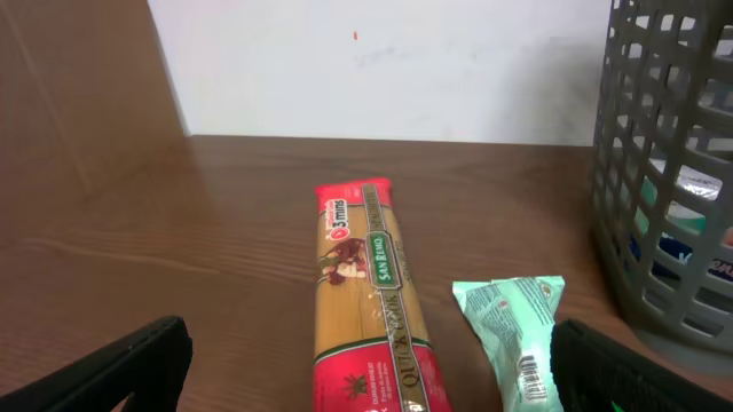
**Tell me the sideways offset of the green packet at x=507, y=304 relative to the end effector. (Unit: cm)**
Right by 9.8 cm.

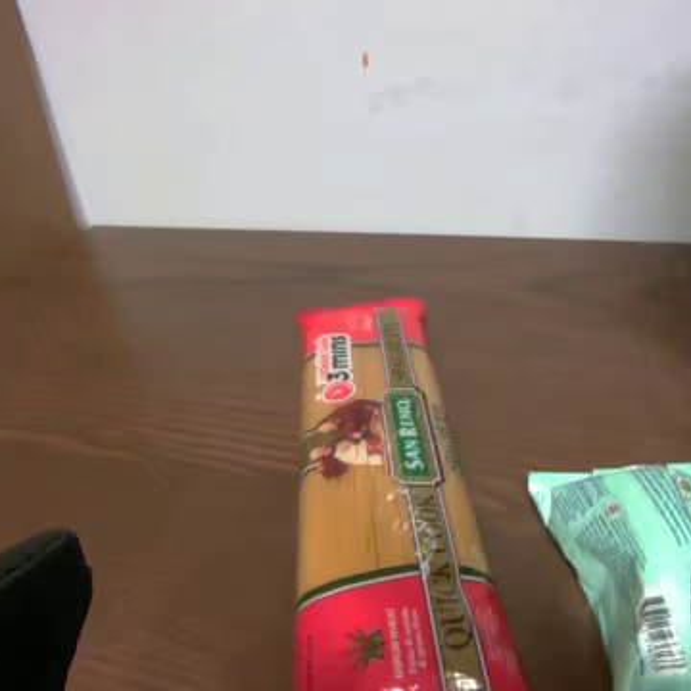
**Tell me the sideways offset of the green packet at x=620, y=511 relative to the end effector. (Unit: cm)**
Right by 9.8 cm.

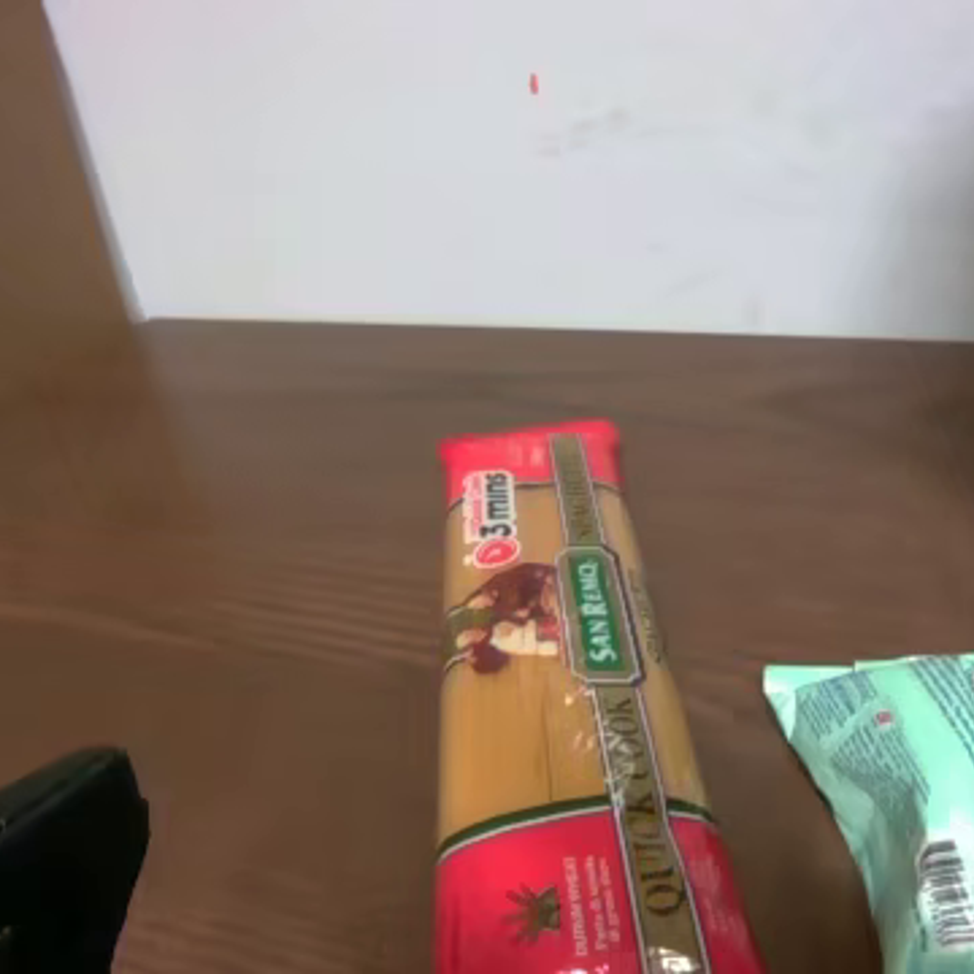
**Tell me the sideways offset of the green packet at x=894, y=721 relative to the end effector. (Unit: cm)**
Right by 9.8 cm.

